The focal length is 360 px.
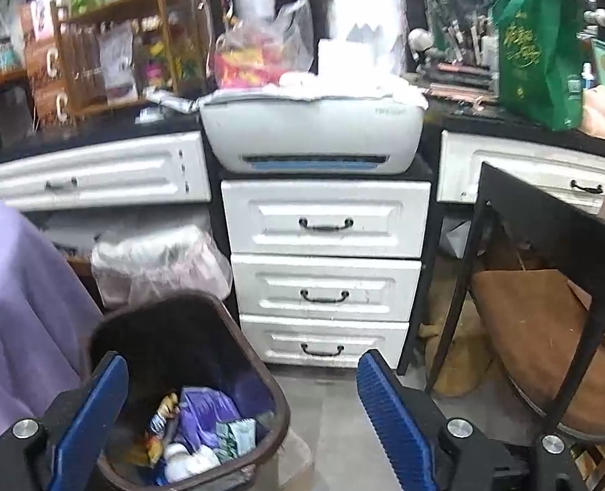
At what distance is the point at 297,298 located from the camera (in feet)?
2.789

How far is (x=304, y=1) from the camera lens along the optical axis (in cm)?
67.9

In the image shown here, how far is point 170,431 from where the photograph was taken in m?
0.497

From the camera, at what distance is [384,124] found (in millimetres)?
599

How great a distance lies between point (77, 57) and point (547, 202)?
124.1cm

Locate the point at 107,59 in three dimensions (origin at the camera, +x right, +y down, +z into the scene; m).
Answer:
(-0.512, -0.530, 0.799)

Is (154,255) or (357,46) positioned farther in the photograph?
(154,255)

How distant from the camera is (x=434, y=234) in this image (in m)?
0.762

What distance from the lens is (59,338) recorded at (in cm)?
39.5

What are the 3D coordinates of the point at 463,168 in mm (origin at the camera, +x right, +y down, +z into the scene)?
(332, -157, 677)

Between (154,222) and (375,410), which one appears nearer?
(375,410)

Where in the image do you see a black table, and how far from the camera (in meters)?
(468, 120), 0.621 meters

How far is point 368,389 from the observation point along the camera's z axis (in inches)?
4.35

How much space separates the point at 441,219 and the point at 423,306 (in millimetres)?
229

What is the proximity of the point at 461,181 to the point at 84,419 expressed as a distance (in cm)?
75.2

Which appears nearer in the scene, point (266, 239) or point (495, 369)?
point (266, 239)

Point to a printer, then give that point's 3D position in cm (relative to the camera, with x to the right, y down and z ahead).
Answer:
[312, 133], at (2.2, -19.8, 62.2)

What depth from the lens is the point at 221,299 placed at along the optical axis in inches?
32.50

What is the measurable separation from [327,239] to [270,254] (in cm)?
13.2

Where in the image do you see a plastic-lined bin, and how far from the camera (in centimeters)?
[159,268], 79.8 centimeters
